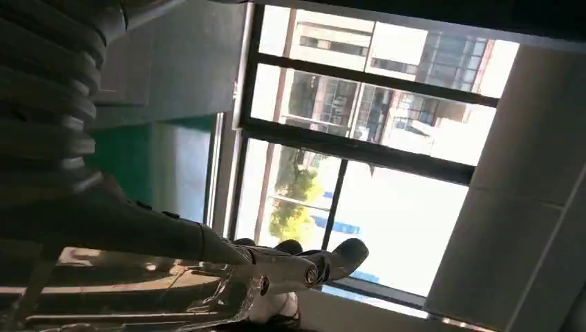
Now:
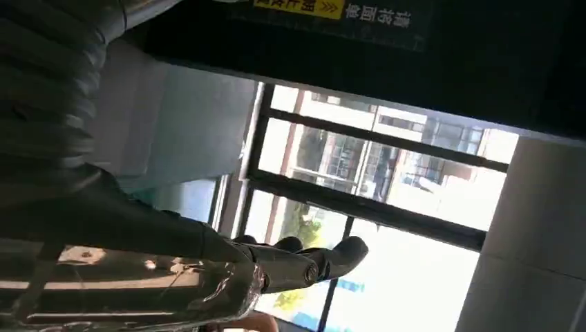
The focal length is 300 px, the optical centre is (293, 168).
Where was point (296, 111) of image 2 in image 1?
[285, 54]
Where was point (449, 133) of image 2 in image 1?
[442, 74]
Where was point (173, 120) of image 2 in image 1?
[167, 52]
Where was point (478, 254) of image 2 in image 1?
[467, 187]
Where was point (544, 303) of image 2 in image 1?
[524, 230]
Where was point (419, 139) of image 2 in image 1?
[413, 79]
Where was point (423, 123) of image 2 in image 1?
[416, 64]
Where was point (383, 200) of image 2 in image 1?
[377, 143]
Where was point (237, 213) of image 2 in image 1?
[233, 164]
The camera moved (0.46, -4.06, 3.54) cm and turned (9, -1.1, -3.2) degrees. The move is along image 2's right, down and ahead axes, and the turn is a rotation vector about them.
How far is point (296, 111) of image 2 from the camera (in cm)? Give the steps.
In image 1: (285, 54)
Lens distortion: small
With the camera's turn undone = (285, 54) rotated by (-9, 1.1, 3.2) degrees = (296, 105)
Parallax in y = 105 − 111 = -6 px, too small to triangulate
Depth ≈ 270.7 cm
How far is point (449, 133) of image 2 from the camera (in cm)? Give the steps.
In image 1: (442, 74)
Lens distortion: small
With the camera's turn undone = (442, 74) rotated by (-9, 1.1, 3.2) degrees = (448, 131)
Parallax in y = 131 − 133 = -2 px, too small to triangulate
Depth ≈ 243.9 cm
